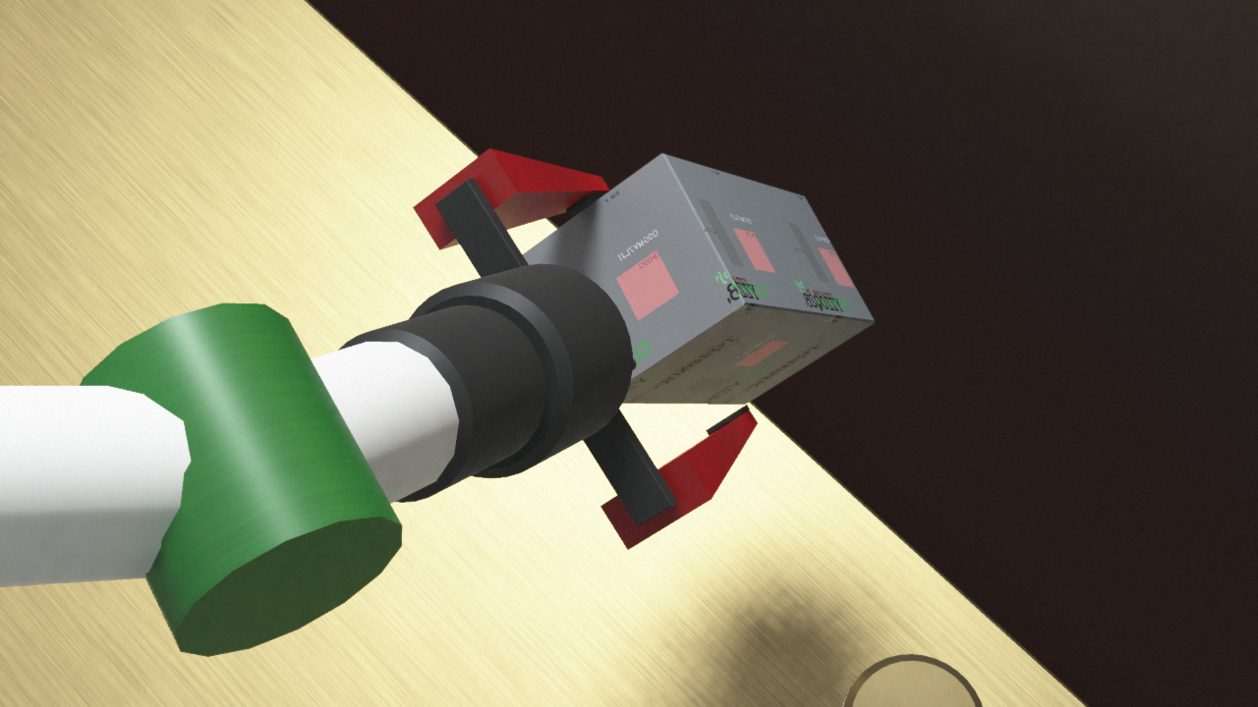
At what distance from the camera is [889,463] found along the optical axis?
1.485m

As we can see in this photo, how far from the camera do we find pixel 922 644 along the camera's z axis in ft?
2.912

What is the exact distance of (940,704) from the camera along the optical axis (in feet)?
2.475

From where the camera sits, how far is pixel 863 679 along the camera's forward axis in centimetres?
76.2

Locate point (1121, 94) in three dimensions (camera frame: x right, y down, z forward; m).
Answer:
(0.242, -0.127, 0.813)

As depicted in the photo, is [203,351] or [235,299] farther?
[235,299]

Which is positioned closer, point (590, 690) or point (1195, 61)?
point (1195, 61)

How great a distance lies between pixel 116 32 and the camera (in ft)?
3.510

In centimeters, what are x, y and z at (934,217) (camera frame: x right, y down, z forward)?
(19.7, -8.8, 106.6)

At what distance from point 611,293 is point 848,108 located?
1.513 feet

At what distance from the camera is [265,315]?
0.380 metres

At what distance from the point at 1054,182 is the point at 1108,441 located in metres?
0.254

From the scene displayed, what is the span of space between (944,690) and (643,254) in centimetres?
27.1

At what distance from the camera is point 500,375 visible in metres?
0.456

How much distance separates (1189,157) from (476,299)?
0.458m

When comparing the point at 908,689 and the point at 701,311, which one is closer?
the point at 701,311

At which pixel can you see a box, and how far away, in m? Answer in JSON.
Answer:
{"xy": [711, 281], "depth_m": 0.612}

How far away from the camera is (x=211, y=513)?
0.348m
